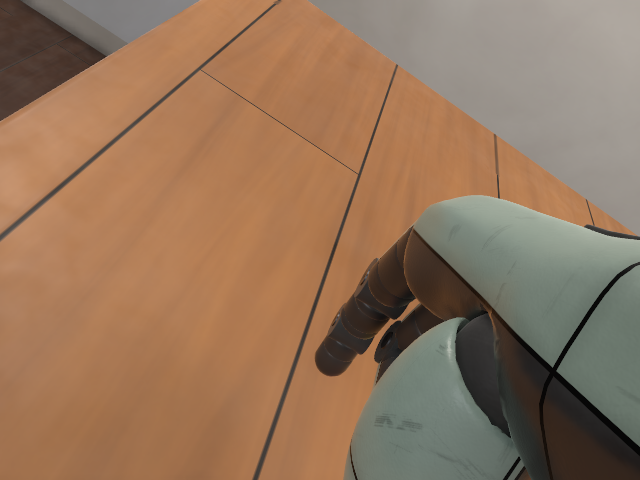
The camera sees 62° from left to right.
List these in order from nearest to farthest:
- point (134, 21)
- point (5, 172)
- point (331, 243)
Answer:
point (5, 172) → point (331, 243) → point (134, 21)

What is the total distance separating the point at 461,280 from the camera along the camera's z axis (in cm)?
10.1

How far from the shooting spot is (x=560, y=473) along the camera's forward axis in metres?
0.066

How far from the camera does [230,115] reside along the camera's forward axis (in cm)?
39.5

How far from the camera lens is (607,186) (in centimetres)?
142.6

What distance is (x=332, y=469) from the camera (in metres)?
0.254

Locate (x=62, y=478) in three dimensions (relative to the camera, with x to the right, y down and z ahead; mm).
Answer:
(-93, 86, 194)

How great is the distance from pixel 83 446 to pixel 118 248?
0.100 m

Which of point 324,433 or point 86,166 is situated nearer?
point 324,433

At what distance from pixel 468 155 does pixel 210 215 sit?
35.5 centimetres

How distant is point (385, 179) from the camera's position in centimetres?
45.4

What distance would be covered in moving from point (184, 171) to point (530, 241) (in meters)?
0.271

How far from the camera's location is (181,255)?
288 mm

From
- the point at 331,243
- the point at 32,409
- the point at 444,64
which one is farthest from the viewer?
the point at 444,64

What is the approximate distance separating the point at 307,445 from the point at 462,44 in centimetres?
123.9

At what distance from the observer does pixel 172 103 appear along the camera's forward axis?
36.8 cm

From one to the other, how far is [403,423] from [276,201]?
280 mm

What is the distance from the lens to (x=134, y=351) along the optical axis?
240 mm

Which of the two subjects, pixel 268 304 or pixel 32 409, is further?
pixel 268 304

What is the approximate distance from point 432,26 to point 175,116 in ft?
3.565

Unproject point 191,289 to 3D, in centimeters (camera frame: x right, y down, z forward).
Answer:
(-6.6, 2.6, 27.7)

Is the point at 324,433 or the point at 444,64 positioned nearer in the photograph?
the point at 324,433

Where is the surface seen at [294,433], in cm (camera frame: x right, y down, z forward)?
(-1.2, 9.2, 25.5)
